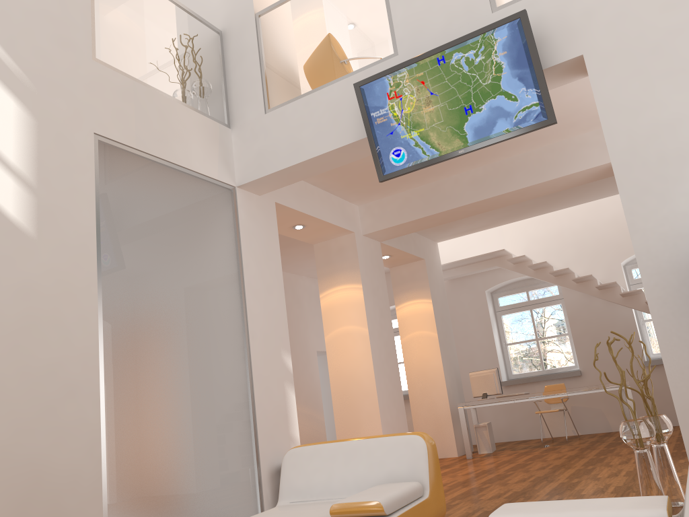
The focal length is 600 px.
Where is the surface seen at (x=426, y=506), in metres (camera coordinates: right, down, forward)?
(0.40, 1.22, 2.95)

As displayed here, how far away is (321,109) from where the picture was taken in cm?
525

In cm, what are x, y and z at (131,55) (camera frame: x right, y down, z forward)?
(-174, -165, 487)

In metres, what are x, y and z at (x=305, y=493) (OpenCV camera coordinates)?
(-0.22, 1.31, 3.33)

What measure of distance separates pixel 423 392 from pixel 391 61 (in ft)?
18.3

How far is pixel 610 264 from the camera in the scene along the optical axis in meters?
9.80

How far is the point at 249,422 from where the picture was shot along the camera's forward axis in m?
5.04

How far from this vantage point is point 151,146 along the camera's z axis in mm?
4784

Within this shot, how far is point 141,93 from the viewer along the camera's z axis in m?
4.84

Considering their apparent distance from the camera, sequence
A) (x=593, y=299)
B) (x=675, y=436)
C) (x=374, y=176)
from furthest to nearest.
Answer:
(x=593, y=299) → (x=675, y=436) → (x=374, y=176)

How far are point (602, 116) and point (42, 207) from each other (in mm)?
3727

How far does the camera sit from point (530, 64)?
415 cm

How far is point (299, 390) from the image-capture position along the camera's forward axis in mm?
10242

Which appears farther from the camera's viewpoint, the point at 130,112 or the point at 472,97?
the point at 130,112

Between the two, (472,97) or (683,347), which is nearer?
(683,347)

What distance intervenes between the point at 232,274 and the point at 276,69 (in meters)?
1.98

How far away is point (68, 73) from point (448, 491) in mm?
4690

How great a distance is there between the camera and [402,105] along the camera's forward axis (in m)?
4.61

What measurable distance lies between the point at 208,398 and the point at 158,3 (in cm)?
348

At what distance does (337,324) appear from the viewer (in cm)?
745

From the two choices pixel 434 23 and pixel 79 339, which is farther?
pixel 434 23

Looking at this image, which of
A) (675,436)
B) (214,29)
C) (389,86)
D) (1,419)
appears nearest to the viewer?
(1,419)

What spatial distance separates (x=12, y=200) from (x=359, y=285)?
439 centimetres
